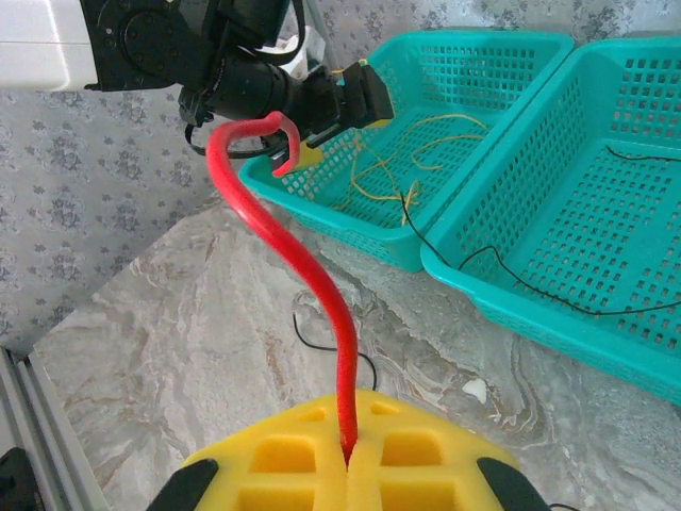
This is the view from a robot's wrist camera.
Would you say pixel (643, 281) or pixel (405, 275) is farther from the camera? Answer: pixel (405, 275)
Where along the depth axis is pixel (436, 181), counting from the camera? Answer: about 53.1 centimetres
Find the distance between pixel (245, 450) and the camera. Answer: about 6.7 centimetres
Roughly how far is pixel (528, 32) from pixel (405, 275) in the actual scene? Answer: about 33.4 centimetres
